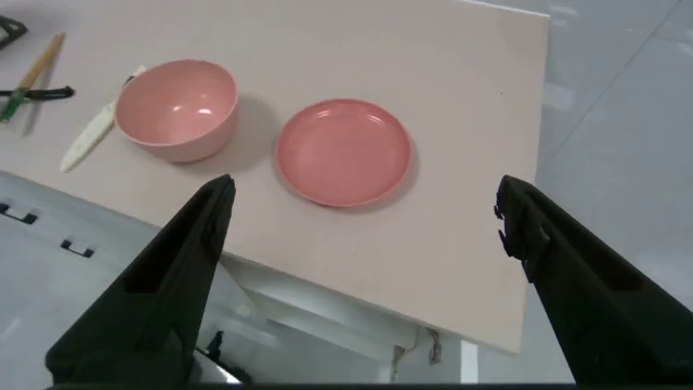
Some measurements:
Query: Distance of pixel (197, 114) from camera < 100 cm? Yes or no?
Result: yes
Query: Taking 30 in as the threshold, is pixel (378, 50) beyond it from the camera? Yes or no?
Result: no
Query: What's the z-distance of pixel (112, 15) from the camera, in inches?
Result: 25.3 in
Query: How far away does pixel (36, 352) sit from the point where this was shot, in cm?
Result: 106.6 cm
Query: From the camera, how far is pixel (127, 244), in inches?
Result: 27.9 in
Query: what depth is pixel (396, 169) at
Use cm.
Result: 42.4 cm
